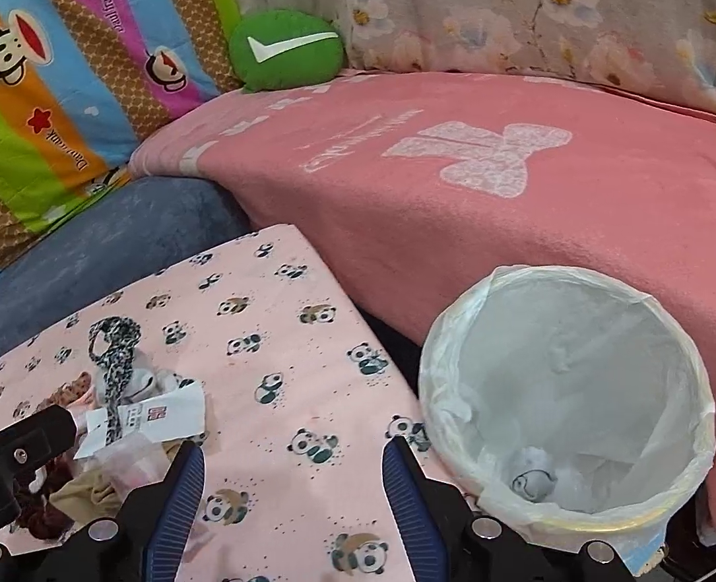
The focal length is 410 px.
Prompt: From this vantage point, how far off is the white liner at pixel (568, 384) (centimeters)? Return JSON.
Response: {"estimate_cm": 40.7}

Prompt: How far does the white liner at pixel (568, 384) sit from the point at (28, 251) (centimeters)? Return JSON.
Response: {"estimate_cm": 113.9}

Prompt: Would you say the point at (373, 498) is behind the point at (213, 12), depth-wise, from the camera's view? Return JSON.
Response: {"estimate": false}

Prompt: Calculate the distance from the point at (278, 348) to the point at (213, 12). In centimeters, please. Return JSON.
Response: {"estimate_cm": 117.0}

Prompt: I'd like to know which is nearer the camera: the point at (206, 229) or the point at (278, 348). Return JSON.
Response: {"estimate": "point at (278, 348)"}

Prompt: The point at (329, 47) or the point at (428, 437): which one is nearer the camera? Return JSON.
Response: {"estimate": "point at (428, 437)"}

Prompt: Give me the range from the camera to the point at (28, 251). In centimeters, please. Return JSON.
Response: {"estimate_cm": 78.3}

